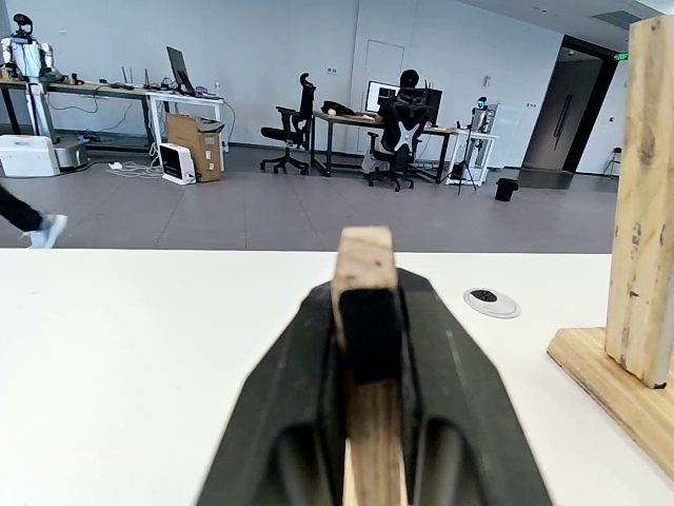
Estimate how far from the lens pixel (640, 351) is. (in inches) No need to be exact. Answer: 9 in
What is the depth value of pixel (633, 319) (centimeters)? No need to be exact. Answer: 23 cm
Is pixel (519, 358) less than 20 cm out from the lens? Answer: no
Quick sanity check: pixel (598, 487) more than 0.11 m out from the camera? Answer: yes
